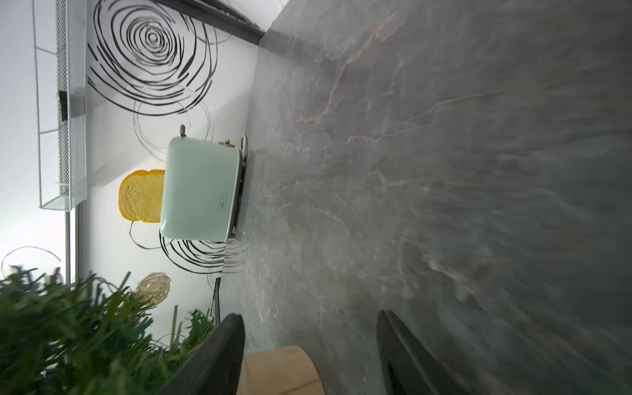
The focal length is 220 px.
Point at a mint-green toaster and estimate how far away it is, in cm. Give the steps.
Position in the image: (202, 170)
Edge pixels: (196, 239), (207, 141)
Span in the image = √((207 − 196)² + (239 − 141)²) = 99 px
True span ≈ 21.9 cm
Distance from the camera = focal length × true span / span in the image = 220 × 21.9 / 99 = 48.7 cm
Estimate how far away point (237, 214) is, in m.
0.573
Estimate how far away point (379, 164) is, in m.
0.131
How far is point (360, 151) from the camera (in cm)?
14.8
